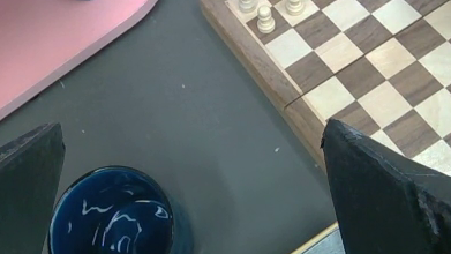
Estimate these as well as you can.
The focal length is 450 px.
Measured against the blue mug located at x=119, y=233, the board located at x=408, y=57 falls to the right in the image.
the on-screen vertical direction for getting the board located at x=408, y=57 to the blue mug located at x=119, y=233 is down
